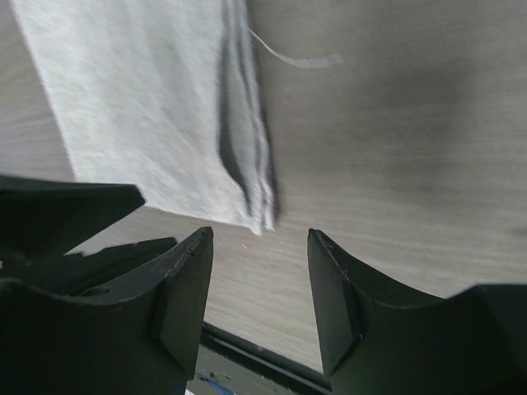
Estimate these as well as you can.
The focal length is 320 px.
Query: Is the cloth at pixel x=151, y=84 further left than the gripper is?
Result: yes
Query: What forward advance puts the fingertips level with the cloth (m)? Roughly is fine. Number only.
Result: 0.13
